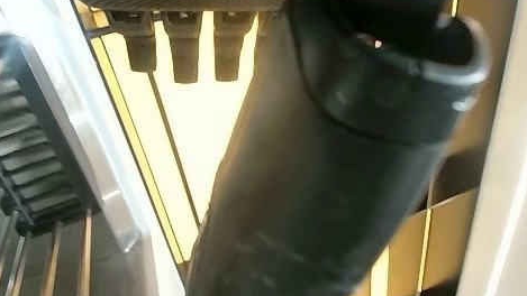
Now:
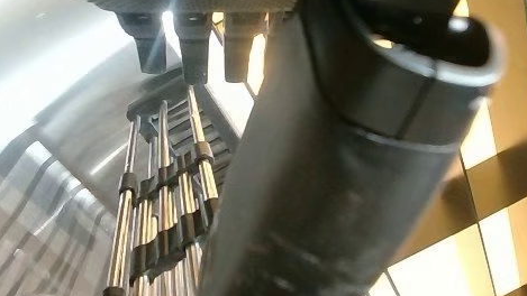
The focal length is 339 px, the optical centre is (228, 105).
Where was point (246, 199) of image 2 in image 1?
on the gripper
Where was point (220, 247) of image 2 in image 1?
on the gripper
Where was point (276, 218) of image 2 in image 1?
on the gripper
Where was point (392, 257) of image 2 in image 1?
on the gripper
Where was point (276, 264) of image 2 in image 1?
on the gripper
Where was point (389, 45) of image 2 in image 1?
on the gripper
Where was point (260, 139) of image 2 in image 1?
on the gripper
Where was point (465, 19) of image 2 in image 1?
on the gripper
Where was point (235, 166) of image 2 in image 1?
on the gripper
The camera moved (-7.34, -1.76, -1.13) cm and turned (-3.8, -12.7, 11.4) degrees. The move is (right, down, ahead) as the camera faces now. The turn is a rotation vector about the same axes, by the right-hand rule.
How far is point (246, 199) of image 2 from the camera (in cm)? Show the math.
Match in image 1: it moves with the camera, so can't triangulate
Depth ≈ 6.9 cm
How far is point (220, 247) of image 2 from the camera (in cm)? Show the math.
Match in image 1: it moves with the camera, so can't triangulate
Depth ≈ 7.8 cm
